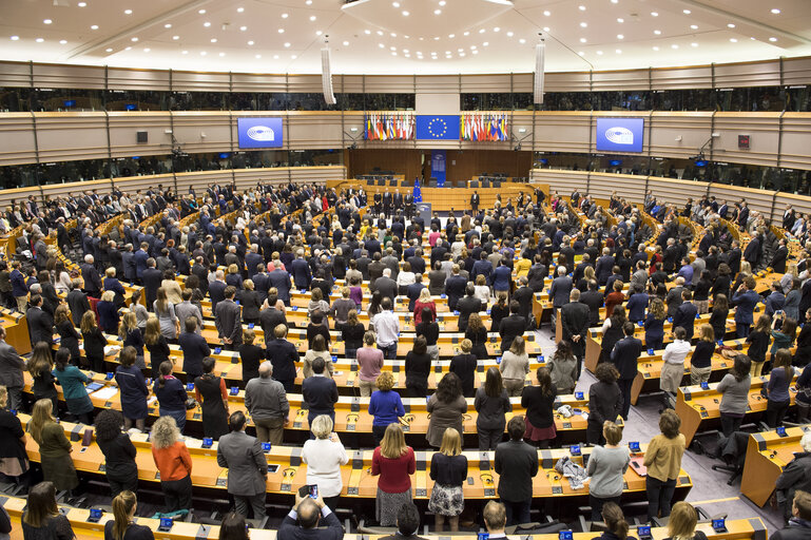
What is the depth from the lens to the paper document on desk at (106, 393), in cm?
858.2
